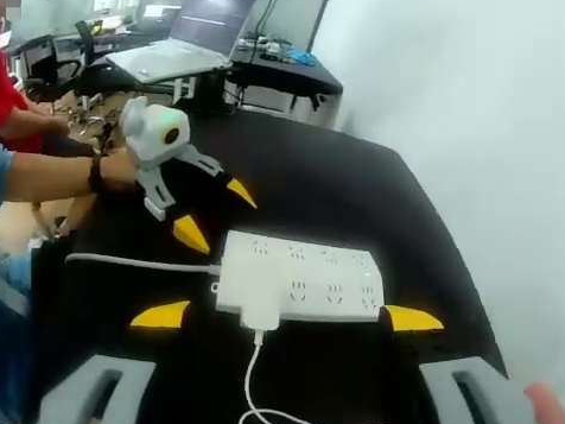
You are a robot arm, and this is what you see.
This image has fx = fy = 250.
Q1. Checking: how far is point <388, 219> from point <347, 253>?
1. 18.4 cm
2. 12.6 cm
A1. 1

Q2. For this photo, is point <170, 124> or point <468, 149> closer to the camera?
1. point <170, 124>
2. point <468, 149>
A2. 1

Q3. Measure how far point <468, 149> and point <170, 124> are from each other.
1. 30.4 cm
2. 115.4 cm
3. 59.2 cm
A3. 3

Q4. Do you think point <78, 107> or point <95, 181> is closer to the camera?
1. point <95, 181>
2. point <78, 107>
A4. 1

